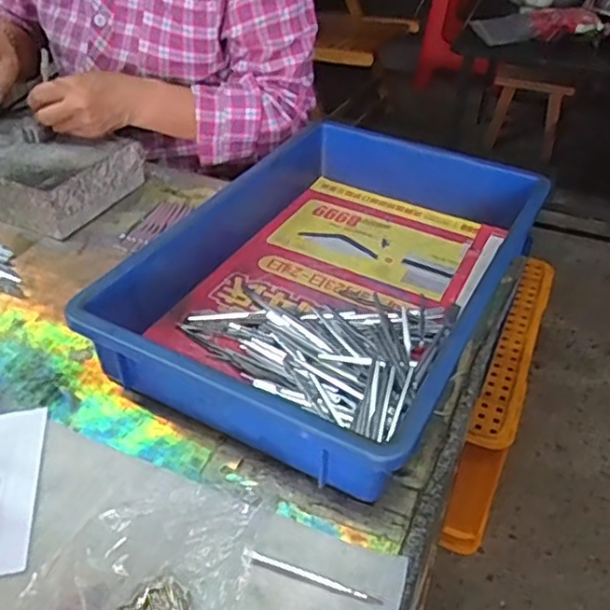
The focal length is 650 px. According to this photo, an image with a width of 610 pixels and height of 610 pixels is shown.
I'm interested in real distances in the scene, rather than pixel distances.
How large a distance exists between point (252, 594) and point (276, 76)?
0.609m

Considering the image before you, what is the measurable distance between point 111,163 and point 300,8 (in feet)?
0.975

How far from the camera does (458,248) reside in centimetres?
69.3

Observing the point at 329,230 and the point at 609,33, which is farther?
the point at 609,33

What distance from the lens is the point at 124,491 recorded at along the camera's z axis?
18.31 inches

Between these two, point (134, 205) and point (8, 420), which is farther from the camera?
point (134, 205)

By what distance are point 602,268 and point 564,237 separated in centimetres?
13.9

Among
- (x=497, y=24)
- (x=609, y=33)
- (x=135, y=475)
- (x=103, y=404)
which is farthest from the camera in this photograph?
(x=497, y=24)

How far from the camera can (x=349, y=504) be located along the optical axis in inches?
18.37

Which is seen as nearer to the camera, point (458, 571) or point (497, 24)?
point (458, 571)

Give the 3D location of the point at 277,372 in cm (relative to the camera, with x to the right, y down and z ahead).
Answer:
(-2.3, 5.6, 53.7)

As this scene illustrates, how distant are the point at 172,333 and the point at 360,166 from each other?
0.323 metres

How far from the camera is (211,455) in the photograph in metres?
0.495

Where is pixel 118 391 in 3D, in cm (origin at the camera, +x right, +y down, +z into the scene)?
(-15.3, 7.1, 53.7)

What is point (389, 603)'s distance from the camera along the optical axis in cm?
40.7

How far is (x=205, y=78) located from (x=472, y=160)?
14.16 inches

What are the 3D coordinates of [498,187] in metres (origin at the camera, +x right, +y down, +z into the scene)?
(0.209, -0.127, 0.702)

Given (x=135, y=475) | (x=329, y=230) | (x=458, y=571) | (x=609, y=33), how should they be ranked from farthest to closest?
(x=609, y=33) → (x=458, y=571) → (x=329, y=230) → (x=135, y=475)

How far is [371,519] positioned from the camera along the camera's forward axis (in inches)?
18.02

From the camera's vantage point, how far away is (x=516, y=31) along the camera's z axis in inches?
50.14

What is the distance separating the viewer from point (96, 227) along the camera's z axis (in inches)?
28.74

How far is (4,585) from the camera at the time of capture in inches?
16.08

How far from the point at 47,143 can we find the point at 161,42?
0.615 feet
